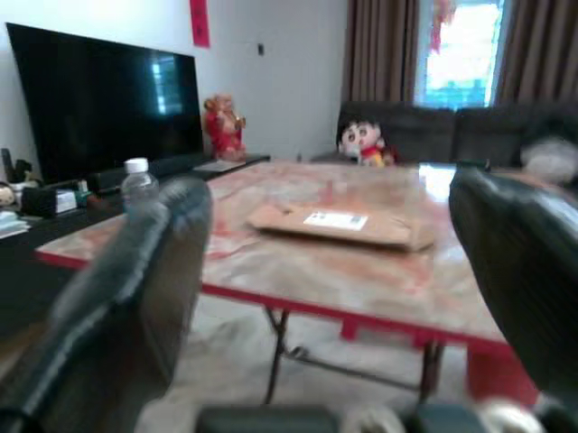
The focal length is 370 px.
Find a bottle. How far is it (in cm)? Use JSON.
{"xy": [139, 188], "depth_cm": 55.0}
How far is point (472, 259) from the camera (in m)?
0.09
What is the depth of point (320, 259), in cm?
51.4
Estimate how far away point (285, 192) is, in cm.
88.7
